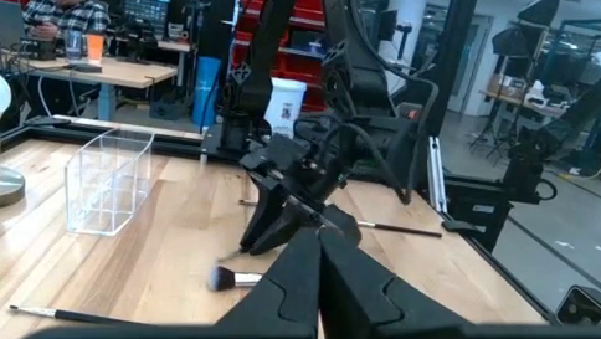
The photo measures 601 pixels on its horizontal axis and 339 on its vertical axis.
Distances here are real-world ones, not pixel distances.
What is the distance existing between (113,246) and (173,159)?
1.019 ft

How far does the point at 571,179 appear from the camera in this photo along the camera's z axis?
4703mm

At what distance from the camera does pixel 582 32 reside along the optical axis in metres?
4.345

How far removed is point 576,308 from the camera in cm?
41.5

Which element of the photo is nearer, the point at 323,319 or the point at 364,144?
the point at 323,319

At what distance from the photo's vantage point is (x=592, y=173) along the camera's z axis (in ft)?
15.254

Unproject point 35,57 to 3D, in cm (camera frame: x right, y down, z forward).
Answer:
(-124.6, -52.5, 183.0)

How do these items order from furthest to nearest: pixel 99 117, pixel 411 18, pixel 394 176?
pixel 411 18 → pixel 99 117 → pixel 394 176

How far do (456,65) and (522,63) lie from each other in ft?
14.421

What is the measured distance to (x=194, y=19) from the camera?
149.12 inches

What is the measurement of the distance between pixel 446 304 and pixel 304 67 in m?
4.054

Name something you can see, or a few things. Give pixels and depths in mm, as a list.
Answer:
- person (67, 8): 2587 mm

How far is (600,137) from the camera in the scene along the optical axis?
4.462m

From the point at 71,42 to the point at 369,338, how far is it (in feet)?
8.016

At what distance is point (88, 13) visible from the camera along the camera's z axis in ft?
8.420

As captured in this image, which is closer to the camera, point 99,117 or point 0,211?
point 0,211

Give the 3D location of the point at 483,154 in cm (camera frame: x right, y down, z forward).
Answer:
(186.1, -14.9, 418.7)

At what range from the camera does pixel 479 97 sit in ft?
15.024
